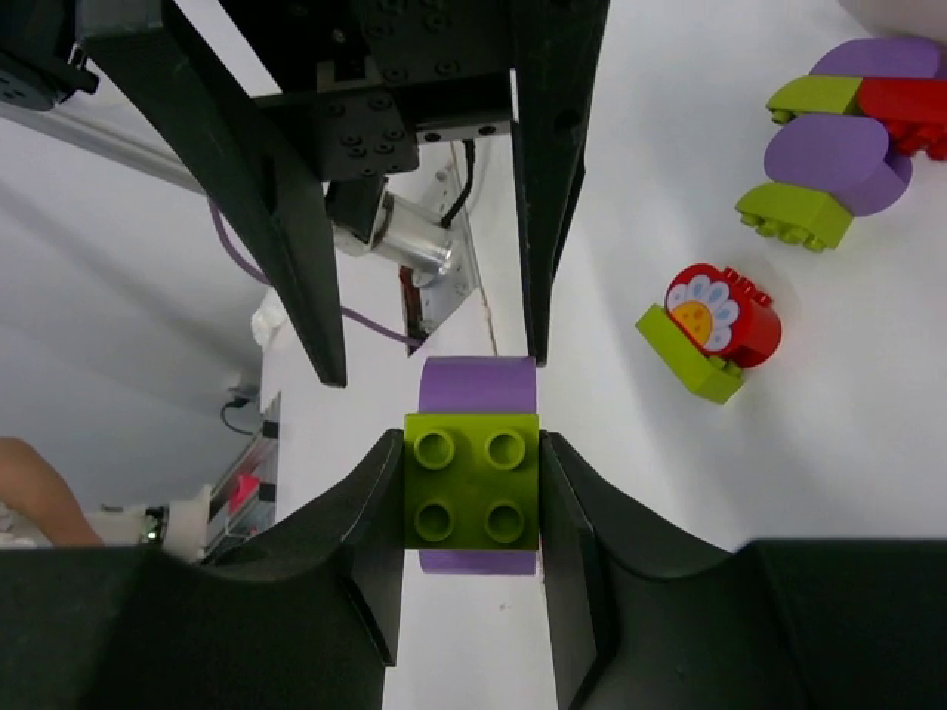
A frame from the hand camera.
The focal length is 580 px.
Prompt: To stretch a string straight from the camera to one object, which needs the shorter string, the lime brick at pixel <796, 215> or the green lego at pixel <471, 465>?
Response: the green lego

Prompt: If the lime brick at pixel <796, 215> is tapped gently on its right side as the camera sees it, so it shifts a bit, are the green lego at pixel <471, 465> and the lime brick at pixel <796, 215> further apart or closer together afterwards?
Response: closer together

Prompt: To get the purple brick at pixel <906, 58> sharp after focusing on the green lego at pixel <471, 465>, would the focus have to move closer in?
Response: no

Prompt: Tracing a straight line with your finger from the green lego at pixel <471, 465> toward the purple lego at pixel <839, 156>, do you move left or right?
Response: right

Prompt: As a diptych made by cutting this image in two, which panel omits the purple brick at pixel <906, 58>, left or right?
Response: left

